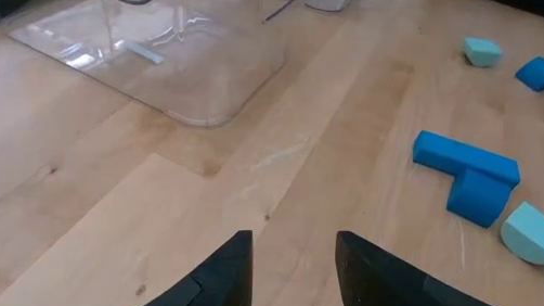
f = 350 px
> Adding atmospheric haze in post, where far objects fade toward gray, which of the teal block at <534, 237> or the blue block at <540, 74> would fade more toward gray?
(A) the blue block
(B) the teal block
A
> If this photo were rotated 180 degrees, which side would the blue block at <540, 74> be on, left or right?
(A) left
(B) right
A
